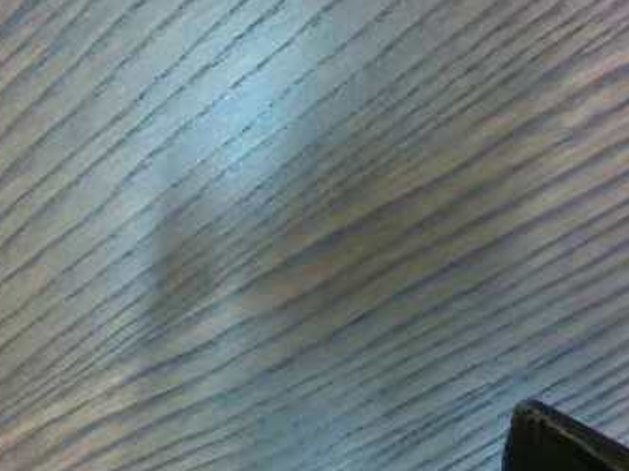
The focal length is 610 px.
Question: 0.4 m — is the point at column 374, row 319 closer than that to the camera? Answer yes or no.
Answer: Yes.

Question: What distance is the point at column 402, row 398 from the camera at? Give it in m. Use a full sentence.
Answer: The depth of the point at column 402, row 398 is 0.208 m.

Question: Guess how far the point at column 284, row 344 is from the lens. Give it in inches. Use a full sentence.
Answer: From where the picture was taken, the point at column 284, row 344 is about 8.1 in away.

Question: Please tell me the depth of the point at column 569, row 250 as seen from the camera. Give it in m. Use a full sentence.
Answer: The z-distance from the camera to the point at column 569, row 250 is 0.201 m.

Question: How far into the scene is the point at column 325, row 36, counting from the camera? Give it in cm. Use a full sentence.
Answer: The point at column 325, row 36 sits 19.0 cm from the camera.

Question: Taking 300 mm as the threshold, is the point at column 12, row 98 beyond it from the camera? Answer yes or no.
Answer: No.

